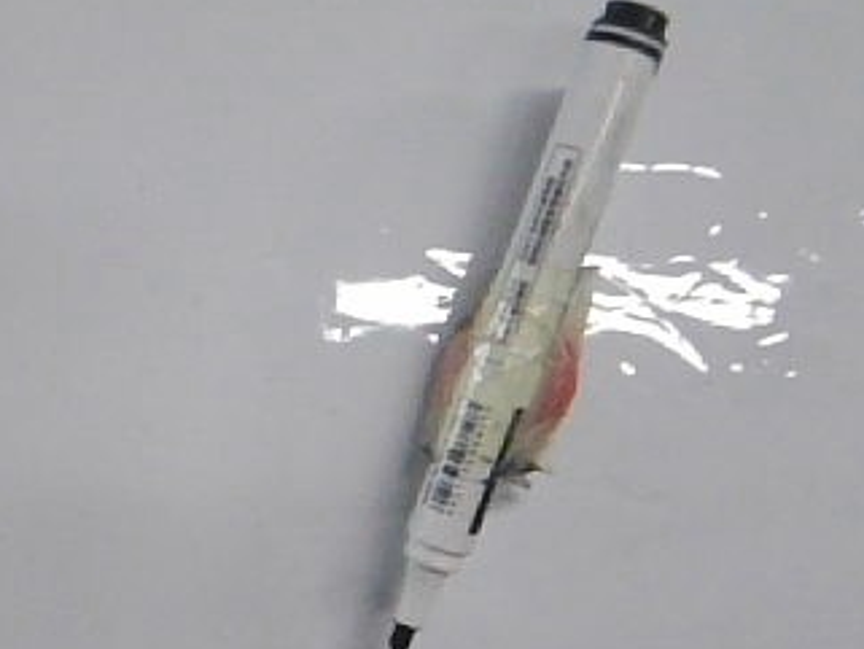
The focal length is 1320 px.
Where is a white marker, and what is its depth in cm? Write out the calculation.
Location: (515, 375)
Edges: (396, 621), (667, 20)
Size in pixels = √((667 − 396)² + (621 − 20)²) = 659 px
Physical size ≈ 13.0 cm
Depth = focal length × physical size / size in pixels = 1320 × 13.0 / 659 = 26.0 cm
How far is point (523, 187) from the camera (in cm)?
28.5
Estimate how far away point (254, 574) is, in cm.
29.7
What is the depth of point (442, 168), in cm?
28.3
